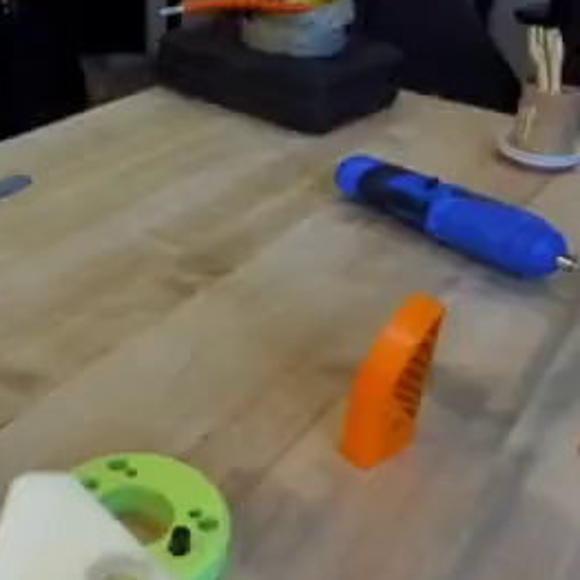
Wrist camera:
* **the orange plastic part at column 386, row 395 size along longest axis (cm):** 9.4
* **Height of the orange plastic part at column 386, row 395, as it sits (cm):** 8.4
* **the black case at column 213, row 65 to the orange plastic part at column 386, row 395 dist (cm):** 58.7
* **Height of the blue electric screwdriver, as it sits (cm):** 4.2
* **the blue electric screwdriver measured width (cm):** 4.3
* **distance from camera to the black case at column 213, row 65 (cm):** 86.7
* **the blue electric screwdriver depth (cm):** 58.3
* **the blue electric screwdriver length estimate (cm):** 21.3
